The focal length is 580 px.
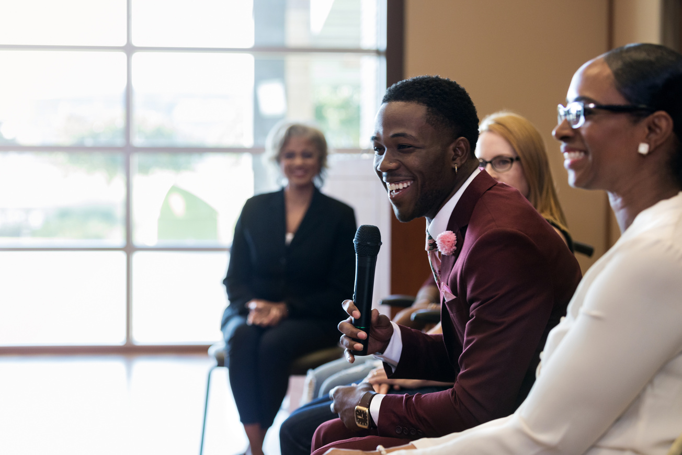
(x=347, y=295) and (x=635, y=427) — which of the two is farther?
(x=347, y=295)

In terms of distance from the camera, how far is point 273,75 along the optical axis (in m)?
5.32

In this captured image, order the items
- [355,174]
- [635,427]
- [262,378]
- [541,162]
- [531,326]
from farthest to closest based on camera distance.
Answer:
[355,174]
[262,378]
[541,162]
[531,326]
[635,427]

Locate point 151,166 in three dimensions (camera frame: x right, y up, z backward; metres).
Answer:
(-1.74, 0.56, -5.30)

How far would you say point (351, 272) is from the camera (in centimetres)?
293

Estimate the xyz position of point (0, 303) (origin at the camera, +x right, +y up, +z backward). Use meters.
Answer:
(-3.13, -0.70, -5.30)

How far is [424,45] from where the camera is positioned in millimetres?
4957

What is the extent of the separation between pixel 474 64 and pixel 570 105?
13.7 ft

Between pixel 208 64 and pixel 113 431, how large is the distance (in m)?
3.39

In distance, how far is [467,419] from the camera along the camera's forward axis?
1172mm

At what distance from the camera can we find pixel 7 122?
17.1 ft

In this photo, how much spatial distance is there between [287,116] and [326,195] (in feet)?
8.07

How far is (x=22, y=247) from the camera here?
17.3 feet

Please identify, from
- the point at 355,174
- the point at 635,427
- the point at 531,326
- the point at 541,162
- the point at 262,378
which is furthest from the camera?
the point at 355,174

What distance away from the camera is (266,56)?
5293mm

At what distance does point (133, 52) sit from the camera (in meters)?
5.21

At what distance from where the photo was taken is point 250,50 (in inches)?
207

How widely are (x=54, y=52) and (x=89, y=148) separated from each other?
3.08 feet

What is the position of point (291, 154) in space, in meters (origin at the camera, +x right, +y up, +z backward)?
(-0.27, 0.40, -3.17)

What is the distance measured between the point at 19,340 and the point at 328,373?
4.11 metres

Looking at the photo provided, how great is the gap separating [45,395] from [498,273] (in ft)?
12.3

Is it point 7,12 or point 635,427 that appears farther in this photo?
point 7,12
